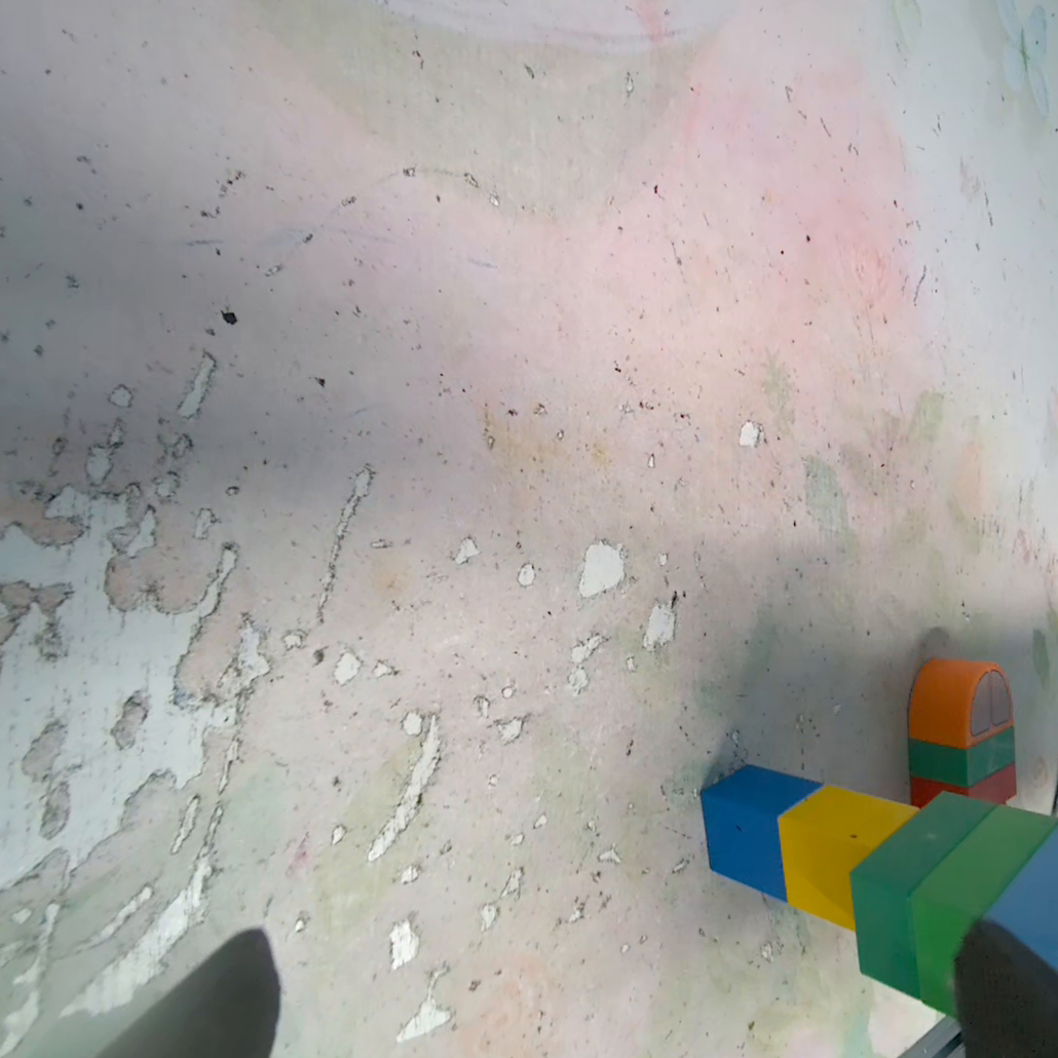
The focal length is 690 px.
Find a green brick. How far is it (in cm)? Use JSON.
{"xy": [929, 836], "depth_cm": 23.1}
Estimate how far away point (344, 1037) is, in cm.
19.1
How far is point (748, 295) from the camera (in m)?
0.309
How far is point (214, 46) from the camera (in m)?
0.177
